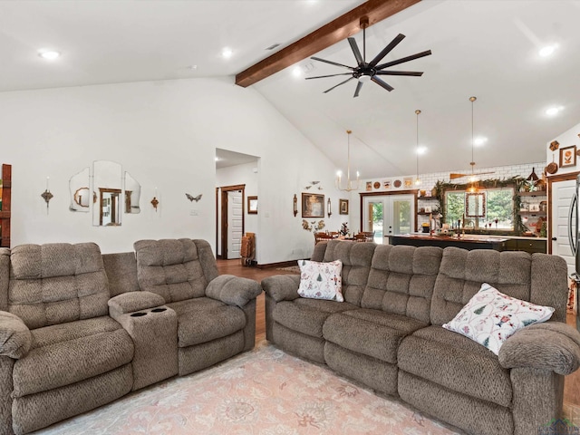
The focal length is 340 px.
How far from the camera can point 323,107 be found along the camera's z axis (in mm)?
7031

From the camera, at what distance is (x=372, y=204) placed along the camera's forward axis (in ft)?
32.4

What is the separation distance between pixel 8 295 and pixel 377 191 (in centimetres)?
864

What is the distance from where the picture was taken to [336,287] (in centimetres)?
310

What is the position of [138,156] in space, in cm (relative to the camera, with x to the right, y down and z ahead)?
(-242, -97, 535)

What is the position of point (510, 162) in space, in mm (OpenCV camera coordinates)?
(4811, -1195, 7328)

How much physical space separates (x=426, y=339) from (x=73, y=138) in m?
5.04

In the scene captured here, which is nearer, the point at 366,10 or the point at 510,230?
the point at 366,10

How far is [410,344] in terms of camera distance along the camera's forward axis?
2.10 metres

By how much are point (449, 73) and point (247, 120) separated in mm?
3779

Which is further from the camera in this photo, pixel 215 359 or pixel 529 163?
pixel 529 163

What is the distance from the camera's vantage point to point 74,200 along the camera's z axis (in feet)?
15.7

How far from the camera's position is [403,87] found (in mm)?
5766

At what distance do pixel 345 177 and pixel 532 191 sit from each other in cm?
439

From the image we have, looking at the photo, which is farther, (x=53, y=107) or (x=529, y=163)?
(x=529, y=163)

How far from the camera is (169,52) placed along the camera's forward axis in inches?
164

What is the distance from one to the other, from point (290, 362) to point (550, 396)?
1.77 m

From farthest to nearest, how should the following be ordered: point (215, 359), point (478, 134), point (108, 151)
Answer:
1. point (478, 134)
2. point (108, 151)
3. point (215, 359)

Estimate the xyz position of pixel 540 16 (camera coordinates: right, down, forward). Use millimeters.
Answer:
(2954, -2367, 3963)

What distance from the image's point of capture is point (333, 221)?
377 inches

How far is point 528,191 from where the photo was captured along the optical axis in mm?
7133

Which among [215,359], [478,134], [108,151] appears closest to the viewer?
[215,359]

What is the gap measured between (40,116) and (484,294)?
5396mm
